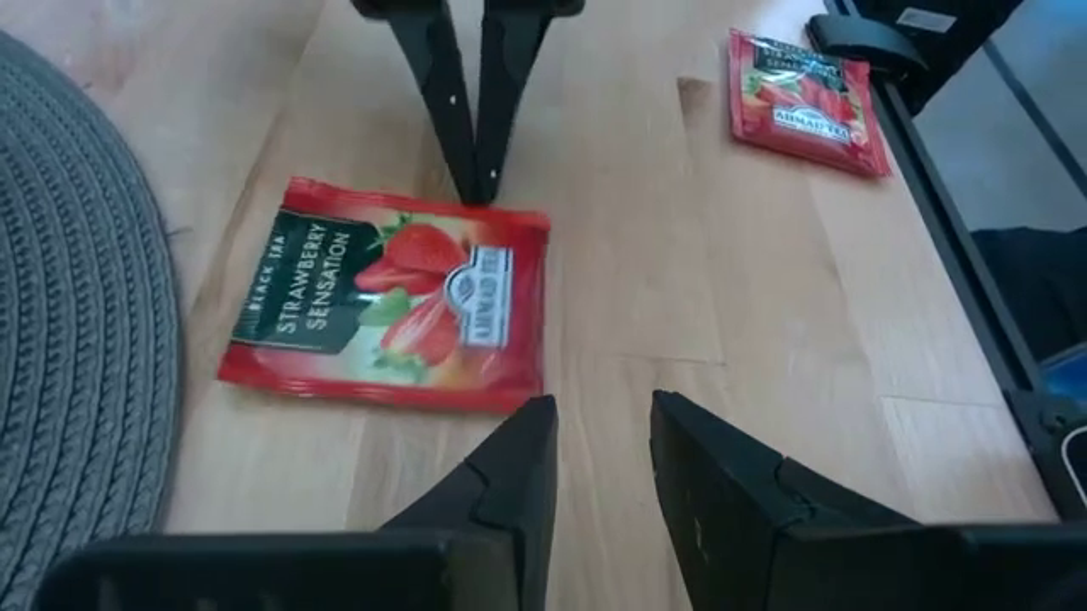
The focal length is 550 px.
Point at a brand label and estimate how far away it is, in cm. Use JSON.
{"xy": [481, 280], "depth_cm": 15.5}
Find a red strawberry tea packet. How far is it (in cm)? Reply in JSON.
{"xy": [391, 316], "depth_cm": 14.4}
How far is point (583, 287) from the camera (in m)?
0.16
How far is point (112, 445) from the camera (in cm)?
11.6
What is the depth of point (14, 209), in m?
0.14
